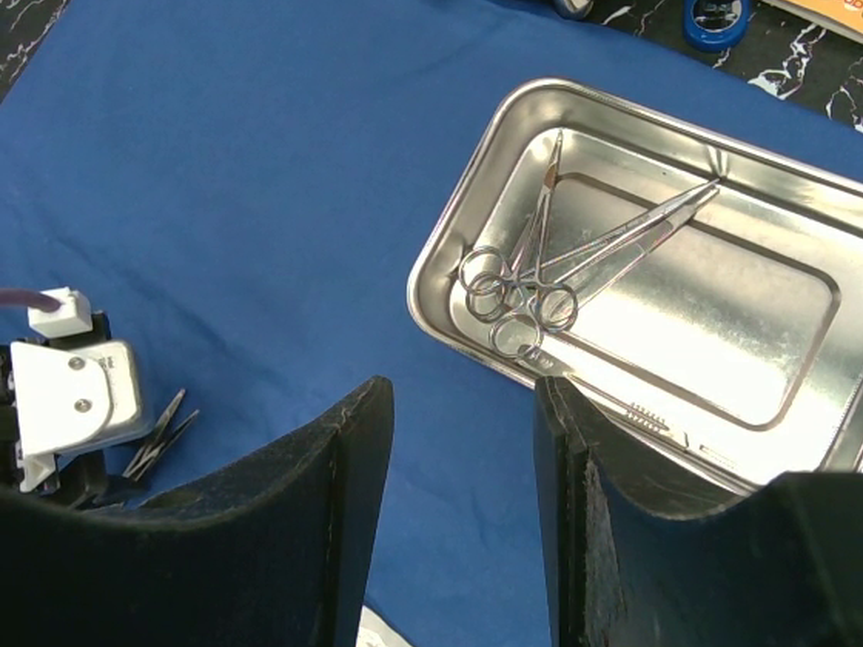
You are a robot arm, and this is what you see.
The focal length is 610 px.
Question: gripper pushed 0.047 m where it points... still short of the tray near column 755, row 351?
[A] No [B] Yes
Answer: B

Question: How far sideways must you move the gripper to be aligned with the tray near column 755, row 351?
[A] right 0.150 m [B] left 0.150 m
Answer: A

